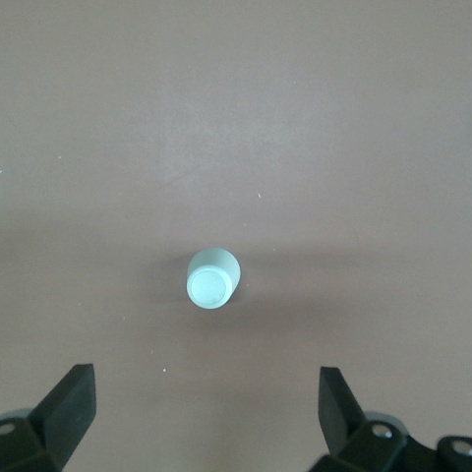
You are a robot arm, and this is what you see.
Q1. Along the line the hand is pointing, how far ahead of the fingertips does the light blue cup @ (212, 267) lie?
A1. ~0.304 metres

